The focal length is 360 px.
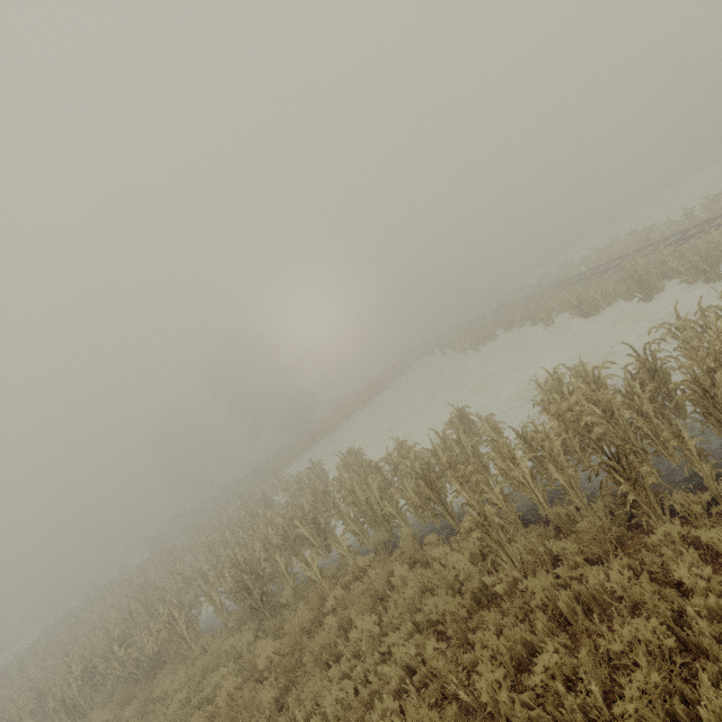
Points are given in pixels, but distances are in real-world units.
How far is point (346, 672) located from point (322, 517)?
5.50 metres

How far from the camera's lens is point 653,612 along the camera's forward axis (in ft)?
14.5

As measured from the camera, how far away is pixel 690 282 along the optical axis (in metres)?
13.5

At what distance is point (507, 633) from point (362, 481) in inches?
260

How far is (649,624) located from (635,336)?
39.7ft

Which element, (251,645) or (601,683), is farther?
(251,645)

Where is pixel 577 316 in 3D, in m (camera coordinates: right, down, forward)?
(11.58, -2.39, 19.34)

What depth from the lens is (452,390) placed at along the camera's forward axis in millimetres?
23500

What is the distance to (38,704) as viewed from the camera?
45.2ft

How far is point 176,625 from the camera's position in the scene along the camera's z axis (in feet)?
36.9

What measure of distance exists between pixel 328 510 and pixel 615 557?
35.5ft

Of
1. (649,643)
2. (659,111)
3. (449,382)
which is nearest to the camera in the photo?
(649,643)

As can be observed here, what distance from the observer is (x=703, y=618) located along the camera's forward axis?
4148 mm

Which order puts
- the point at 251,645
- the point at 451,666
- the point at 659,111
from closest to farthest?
the point at 451,666, the point at 251,645, the point at 659,111

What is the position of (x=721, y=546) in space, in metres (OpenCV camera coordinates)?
(4.64, 2.39, 4.65)

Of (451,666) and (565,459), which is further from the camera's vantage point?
(565,459)

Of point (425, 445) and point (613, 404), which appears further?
point (425, 445)

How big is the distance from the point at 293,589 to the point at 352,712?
5.87 meters

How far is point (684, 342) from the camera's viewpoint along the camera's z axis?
8.20 m

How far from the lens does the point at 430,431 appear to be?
1855cm
